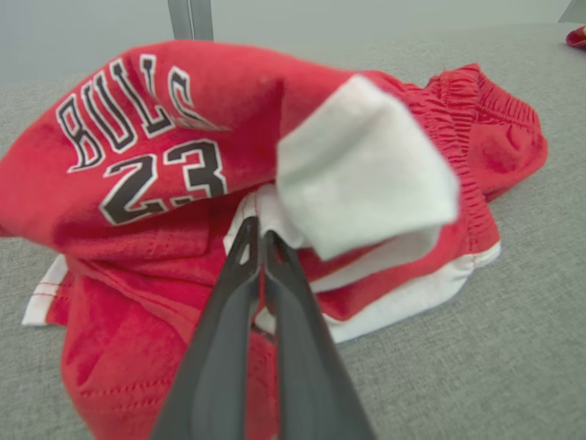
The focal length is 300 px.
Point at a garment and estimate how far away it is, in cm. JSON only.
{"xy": [210, 133], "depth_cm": 8.4}
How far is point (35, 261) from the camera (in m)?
0.14
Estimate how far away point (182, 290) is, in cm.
10.7
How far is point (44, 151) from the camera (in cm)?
10.0
